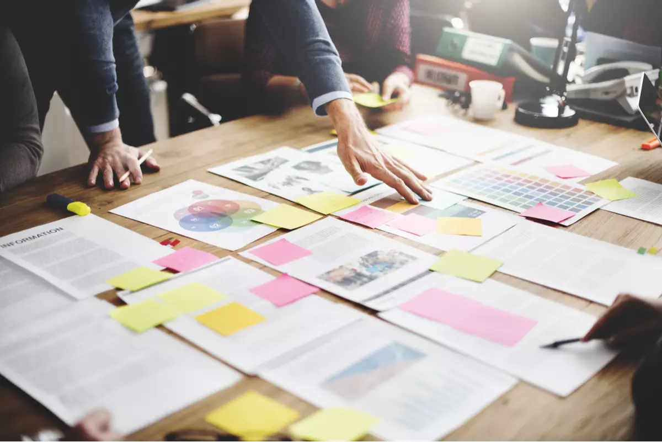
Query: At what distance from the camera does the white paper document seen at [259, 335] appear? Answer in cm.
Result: 123.2cm
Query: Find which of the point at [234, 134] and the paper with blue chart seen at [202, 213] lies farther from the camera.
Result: the point at [234, 134]
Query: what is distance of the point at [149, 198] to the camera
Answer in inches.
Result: 63.8in
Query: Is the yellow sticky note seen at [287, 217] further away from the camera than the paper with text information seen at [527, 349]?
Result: yes
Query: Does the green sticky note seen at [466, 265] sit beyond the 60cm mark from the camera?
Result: yes
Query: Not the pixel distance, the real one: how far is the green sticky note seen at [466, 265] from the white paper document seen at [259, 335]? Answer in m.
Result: 0.333m
